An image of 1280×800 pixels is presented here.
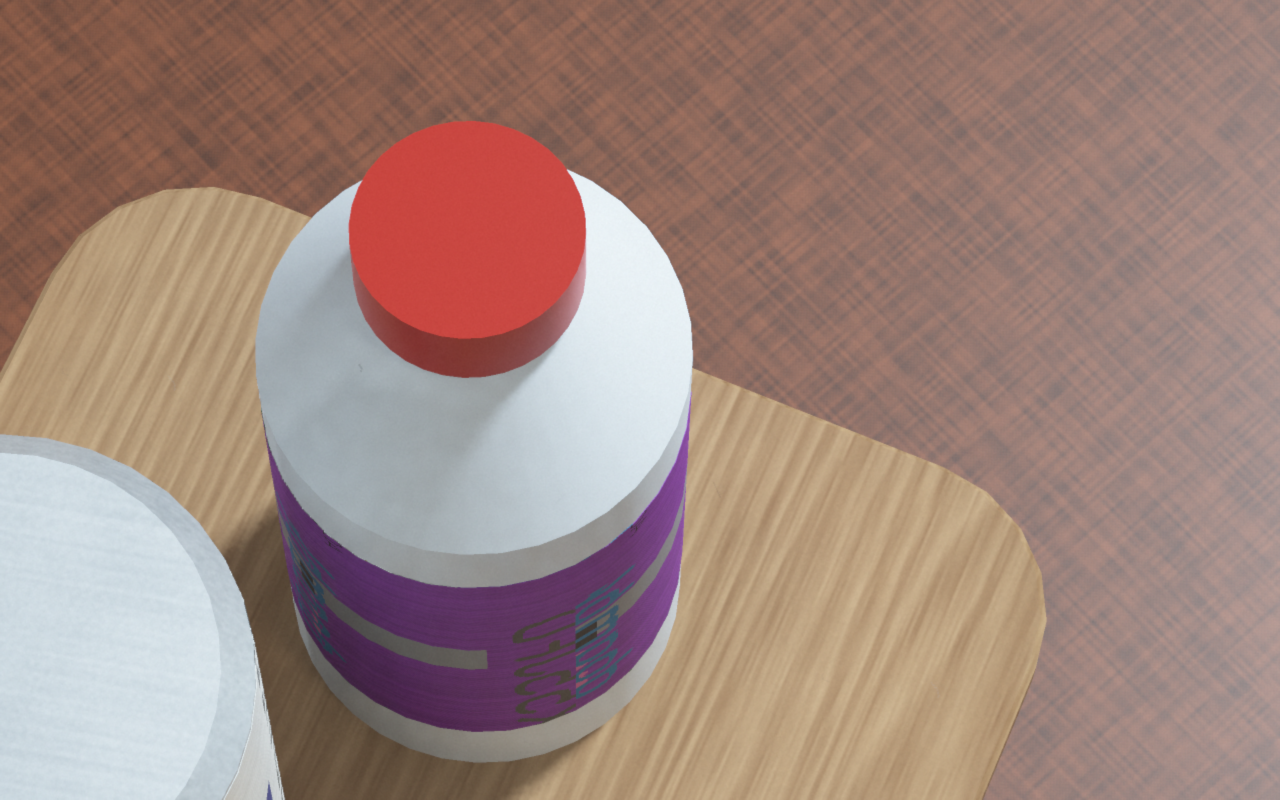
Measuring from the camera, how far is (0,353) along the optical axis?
35.45 inches

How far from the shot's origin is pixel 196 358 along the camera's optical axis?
738 millimetres

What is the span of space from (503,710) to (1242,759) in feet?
0.734

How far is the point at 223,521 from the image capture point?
0.729 metres

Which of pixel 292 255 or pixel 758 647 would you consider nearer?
pixel 292 255

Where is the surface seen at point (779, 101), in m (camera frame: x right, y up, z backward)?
(0.027, 0.057, -0.922)

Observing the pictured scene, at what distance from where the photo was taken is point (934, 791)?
71.4 cm

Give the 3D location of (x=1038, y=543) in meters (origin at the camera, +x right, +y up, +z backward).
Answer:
(0.074, -0.027, -0.889)

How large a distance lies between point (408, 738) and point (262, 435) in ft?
0.182

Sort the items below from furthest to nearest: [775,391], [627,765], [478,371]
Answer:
[775,391] > [627,765] > [478,371]

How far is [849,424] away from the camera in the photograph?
89.7 cm

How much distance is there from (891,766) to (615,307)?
0.118 metres

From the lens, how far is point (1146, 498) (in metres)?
0.892

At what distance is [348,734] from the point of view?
28.19 inches

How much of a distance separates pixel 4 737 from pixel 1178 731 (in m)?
0.338

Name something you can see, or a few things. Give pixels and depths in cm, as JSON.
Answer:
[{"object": "bottle", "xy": [478, 444], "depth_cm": 62.1}]

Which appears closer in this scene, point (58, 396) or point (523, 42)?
point (58, 396)

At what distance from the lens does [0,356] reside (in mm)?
900
